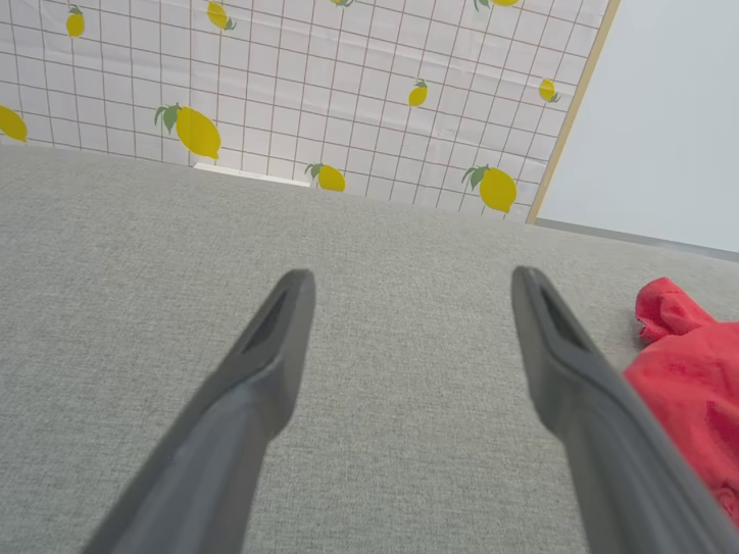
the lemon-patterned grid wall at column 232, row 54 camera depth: 846 millimeters
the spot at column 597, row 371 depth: 77 millimeters
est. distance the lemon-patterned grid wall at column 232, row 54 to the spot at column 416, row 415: 792 millimeters
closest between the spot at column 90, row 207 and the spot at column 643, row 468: The spot at column 643, row 468
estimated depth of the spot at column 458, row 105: 896 millimeters
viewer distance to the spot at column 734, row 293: 443 millimeters
